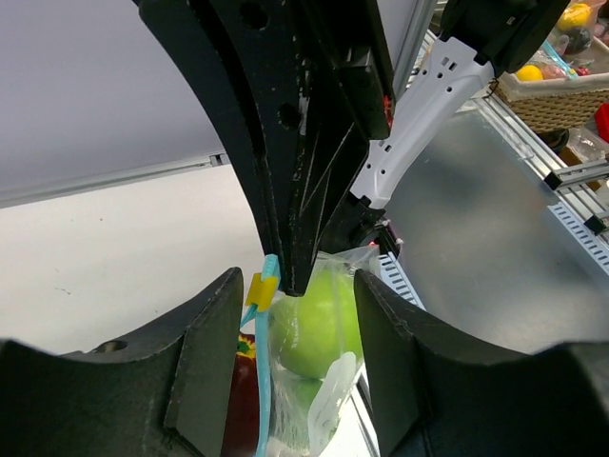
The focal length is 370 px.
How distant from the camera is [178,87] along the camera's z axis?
0.600m

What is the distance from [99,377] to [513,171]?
0.830m

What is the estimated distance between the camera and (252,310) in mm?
154

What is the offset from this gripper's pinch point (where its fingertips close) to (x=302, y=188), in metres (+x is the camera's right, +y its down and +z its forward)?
(0.000, -0.037, 0.000)

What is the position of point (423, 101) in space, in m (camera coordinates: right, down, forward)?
(0.128, -0.141, 0.400)

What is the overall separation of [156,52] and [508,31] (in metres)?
0.464

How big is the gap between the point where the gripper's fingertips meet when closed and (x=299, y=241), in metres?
0.017

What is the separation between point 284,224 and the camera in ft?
0.486

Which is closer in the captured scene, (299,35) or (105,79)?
(299,35)

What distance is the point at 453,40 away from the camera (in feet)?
1.246

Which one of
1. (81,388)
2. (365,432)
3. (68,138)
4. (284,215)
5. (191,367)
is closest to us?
(81,388)

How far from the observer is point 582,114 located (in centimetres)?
100.2

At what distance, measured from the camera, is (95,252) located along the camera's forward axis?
538mm

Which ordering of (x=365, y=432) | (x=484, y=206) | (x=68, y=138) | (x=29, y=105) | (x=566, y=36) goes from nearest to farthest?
(x=365, y=432) < (x=29, y=105) < (x=68, y=138) < (x=484, y=206) < (x=566, y=36)

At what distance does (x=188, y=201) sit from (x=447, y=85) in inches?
16.58

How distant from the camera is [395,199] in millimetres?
659

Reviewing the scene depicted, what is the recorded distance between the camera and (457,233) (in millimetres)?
631

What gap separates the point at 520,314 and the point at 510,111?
0.524m

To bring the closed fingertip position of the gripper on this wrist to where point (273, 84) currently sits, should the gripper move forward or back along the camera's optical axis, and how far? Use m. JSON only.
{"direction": "back", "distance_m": 0.031}

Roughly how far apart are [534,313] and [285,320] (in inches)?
18.99

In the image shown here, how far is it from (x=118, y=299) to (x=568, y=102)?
3.636ft

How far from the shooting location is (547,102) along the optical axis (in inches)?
35.89

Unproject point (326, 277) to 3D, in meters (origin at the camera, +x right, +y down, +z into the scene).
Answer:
(0.014, 0.030, 0.246)

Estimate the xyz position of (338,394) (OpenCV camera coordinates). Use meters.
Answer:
(0.019, 0.095, 0.215)

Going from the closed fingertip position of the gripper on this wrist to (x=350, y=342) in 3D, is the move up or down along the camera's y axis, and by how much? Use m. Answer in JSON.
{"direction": "down", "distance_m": 0.049}

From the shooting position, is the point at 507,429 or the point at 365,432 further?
the point at 365,432

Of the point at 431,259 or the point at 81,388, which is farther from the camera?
the point at 431,259
